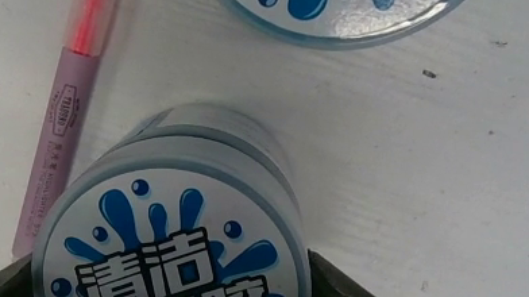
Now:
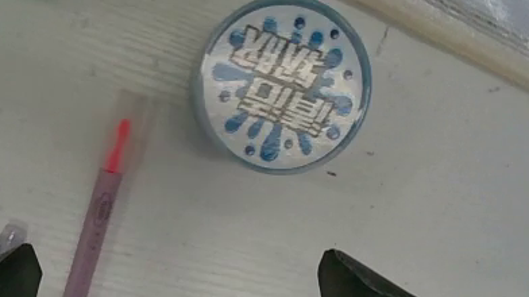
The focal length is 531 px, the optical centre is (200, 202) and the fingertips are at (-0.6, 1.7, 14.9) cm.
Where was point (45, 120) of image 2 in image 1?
out of view
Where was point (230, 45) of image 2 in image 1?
out of view
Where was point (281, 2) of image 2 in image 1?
out of view
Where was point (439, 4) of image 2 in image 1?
out of view
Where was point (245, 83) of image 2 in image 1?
out of view
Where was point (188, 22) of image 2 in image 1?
out of view
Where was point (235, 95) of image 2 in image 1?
out of view
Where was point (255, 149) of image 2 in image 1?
out of view
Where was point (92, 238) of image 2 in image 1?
[51, 152]
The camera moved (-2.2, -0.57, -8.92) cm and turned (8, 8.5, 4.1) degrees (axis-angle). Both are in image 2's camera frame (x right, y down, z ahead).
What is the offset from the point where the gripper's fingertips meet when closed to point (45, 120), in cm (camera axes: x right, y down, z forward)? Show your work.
Same point in image 1: out of view, so can't triangulate
Estimated depth: about 24.9 cm
Right of the camera = (x - centre x) * depth / focal length = (45 - 200) * 24.9 / 531 = -7.3 cm
Down from the camera = (y - centre y) * depth / focal length = (120 - 202) * 24.9 / 531 = -3.8 cm
From the fingertips = (right, down, depth) - fingertips = (-7.3, -3.8, 24.9) - (-0.6, 1.7, 14.9) = (-6.7, -5.5, 10.0) cm
Between the fingers? no
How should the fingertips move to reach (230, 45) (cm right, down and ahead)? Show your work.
Same point in image 1: out of view, so can't triangulate
Estimated depth: about 18.1 cm
Right of the camera = (x - centre x) * depth / focal length = (230 - 200) * 18.1 / 531 = 1.0 cm
Down from the camera = (y - centre y) * depth / focal length = (45 - 202) * 18.1 / 531 = -5.4 cm
From the fingertips = (right, down, depth) - fingertips = (1.0, -5.4, 18.1) - (-0.6, 1.7, 14.9) = (1.6, -7.1, 3.2) cm
Between the fingers? no
